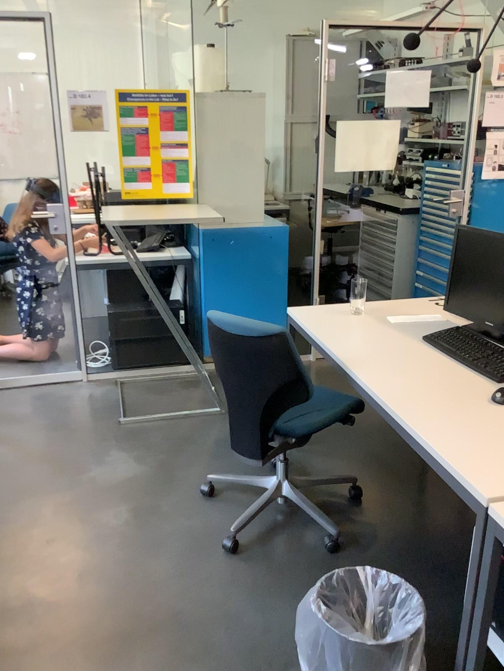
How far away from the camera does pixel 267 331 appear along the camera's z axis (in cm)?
210

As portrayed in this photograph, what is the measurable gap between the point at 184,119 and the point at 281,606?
277 cm

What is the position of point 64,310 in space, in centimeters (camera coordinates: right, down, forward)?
(-122, -16, 404)

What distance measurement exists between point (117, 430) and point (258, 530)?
116cm

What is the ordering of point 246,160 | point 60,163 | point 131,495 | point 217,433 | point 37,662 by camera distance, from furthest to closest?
point 246,160 → point 60,163 → point 217,433 → point 131,495 → point 37,662

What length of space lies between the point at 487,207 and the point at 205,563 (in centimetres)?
302

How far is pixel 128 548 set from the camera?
7.84ft

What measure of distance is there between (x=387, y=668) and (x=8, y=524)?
1.61 meters

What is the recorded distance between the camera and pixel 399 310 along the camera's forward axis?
2850mm

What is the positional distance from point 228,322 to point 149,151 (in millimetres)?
1917

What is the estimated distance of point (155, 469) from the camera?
2947mm

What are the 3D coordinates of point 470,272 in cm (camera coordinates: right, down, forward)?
(90, -26, 262)

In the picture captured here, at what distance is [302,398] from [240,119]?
215 centimetres

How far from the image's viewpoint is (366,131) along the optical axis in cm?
399

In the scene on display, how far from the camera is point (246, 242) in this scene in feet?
13.1

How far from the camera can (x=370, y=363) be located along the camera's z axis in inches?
88.2

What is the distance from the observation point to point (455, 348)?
7.67ft

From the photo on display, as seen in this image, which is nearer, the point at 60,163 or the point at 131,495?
the point at 131,495

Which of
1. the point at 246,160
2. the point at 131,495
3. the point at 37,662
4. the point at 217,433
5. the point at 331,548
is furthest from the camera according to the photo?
the point at 246,160

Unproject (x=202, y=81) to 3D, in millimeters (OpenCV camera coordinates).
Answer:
(-323, -1655, 4093)

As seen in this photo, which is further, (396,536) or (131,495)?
(131,495)

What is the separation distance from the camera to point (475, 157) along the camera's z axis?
420cm

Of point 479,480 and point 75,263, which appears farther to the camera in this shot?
point 75,263
